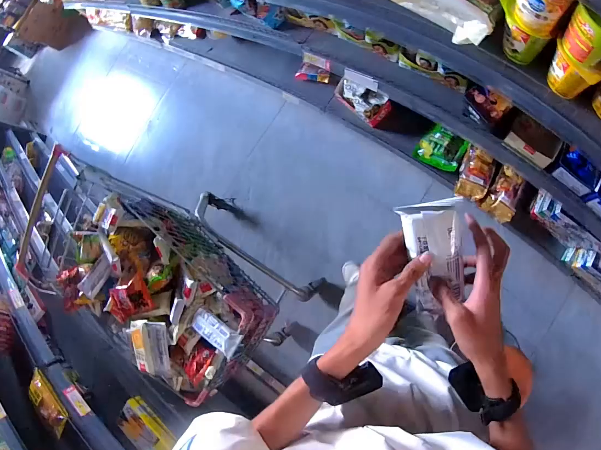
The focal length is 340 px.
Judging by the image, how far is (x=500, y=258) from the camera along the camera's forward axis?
0.324 metres

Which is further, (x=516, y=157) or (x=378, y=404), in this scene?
(x=516, y=157)

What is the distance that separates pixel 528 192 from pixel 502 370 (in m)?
1.001

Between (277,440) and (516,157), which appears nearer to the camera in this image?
(277,440)

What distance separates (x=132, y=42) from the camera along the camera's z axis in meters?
1.890

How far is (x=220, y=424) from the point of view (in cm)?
30.2

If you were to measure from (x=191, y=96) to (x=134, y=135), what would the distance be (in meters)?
0.586

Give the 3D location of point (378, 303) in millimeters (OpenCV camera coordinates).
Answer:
(76, 76, 315)

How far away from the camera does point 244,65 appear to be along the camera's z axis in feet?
5.004

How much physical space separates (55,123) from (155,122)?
1418 millimetres

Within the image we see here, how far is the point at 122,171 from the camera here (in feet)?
6.974

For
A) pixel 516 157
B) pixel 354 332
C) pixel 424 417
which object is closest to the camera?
pixel 354 332

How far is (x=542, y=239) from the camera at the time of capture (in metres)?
1.041

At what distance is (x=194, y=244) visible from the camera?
0.954 meters

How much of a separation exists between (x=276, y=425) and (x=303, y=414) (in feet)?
0.109

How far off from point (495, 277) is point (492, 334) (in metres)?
0.062

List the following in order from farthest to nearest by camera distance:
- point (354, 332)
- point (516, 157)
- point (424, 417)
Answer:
point (516, 157)
point (424, 417)
point (354, 332)

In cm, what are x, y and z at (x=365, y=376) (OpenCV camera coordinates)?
(7.8, 17.9, 36.7)

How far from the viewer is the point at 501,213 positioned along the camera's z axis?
0.975 metres

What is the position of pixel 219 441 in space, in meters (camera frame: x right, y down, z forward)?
(-0.082, 0.212, 0.275)

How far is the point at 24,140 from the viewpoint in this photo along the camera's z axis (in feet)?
6.598

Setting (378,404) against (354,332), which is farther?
(378,404)

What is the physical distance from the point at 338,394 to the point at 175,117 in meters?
2.076
